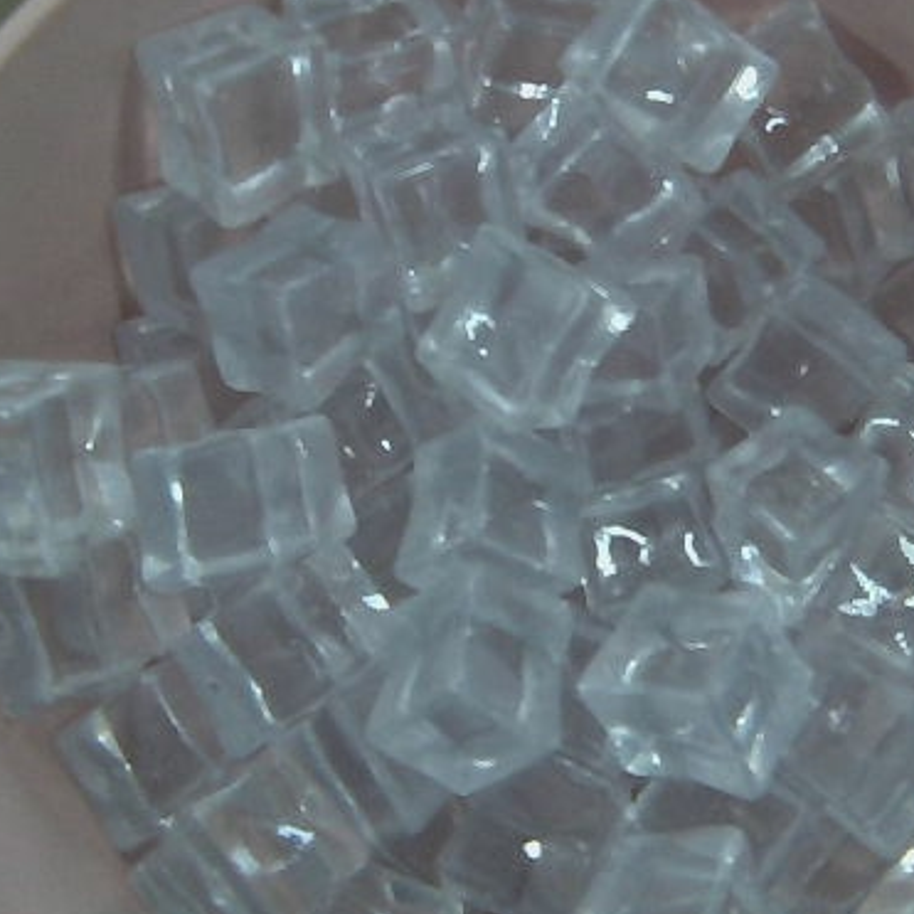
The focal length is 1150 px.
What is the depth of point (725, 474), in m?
0.194
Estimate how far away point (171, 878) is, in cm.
17.6
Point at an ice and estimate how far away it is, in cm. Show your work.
Position in the image: (663, 65)
Edge pixels: (596, 17), (740, 126)
Size in pixels = sqrt((740 - 596)**2 + (126 - 17)**2) = 181 px
Real size ~ 3.0 cm
Distance = focal length * real size / size in pixels = 1150 * 3.0 / 181 = 19.1 cm
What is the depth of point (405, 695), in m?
0.180
